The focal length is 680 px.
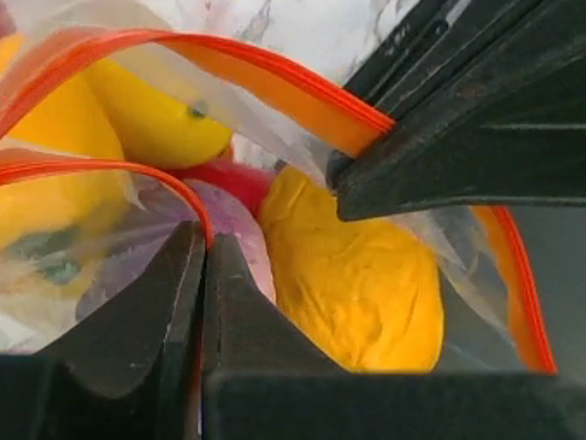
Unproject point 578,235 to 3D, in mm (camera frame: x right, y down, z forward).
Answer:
(259, 13, 642)

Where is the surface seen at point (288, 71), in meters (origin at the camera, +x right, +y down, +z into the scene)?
(-0.001, -0.029, 0.132)

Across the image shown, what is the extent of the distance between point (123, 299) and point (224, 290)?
0.015m

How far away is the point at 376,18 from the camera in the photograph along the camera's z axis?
0.487 metres

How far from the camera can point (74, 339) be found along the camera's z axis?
0.085 m

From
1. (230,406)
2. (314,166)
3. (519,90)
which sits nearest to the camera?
(230,406)

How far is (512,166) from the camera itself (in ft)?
0.523

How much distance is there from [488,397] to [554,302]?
25.11 inches

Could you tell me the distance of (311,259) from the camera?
0.230 meters

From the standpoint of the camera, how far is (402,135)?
0.476 feet

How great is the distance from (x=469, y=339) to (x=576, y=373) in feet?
0.510

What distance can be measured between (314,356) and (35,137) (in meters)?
0.146

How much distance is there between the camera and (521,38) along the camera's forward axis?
13.3 centimetres

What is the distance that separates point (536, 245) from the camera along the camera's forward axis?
0.609 meters

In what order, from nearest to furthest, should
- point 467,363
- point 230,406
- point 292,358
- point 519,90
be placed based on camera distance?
point 230,406 → point 292,358 → point 519,90 → point 467,363

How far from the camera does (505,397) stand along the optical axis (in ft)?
0.114

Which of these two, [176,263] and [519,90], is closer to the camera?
[176,263]

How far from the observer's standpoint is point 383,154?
0.147 meters

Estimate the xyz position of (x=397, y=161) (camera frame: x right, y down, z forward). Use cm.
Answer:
(2.2, -1.3, 14.6)

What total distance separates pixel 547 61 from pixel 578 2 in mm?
12

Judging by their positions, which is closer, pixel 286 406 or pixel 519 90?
pixel 286 406

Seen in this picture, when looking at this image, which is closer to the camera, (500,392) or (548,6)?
(500,392)

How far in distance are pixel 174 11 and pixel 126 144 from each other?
7.02 inches
